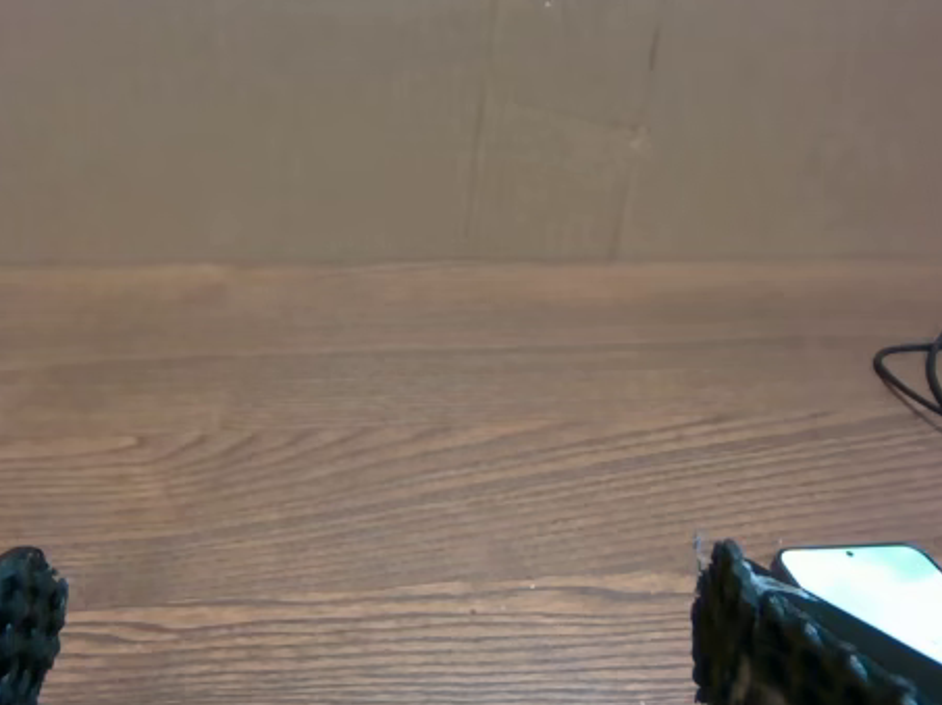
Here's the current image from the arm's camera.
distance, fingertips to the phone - 0.319 m
